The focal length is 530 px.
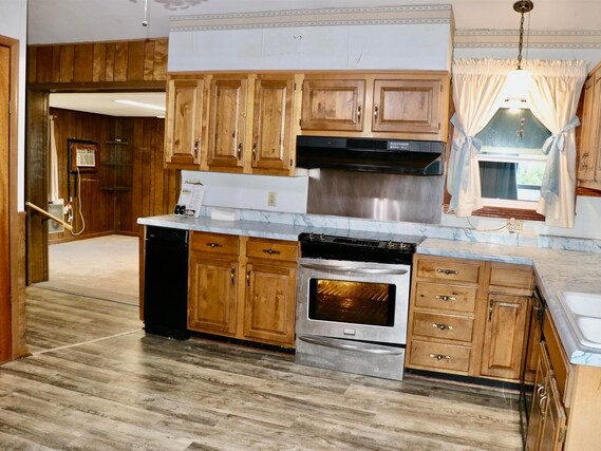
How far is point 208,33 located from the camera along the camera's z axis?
4.14 meters

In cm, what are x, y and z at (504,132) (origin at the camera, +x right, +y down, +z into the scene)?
(152, -69, 393)

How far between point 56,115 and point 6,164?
5573 millimetres

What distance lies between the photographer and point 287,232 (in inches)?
148

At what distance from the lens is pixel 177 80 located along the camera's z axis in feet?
13.9

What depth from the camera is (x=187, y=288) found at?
4.06m

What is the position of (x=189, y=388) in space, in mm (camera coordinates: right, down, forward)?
(-679, 996, 3268)

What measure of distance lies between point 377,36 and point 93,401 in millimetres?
2955

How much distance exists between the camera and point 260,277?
12.6ft

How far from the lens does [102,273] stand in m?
6.48

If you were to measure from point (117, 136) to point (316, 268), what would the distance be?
23.8ft

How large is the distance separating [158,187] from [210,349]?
6085mm

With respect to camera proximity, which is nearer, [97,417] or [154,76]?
[97,417]

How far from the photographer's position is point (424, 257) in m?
3.46

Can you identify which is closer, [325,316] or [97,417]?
[97,417]

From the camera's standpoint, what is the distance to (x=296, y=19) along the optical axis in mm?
3871

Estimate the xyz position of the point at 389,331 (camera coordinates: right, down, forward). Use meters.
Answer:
(0.59, 0.70, 3.51)

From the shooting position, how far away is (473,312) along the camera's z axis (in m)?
3.40

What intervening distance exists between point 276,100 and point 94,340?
2.26 metres

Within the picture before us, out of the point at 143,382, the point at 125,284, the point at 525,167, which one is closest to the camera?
the point at 143,382

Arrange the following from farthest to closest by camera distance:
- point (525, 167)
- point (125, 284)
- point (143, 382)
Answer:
point (125, 284) → point (525, 167) → point (143, 382)

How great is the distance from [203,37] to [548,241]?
301 centimetres

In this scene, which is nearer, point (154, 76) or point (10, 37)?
point (10, 37)
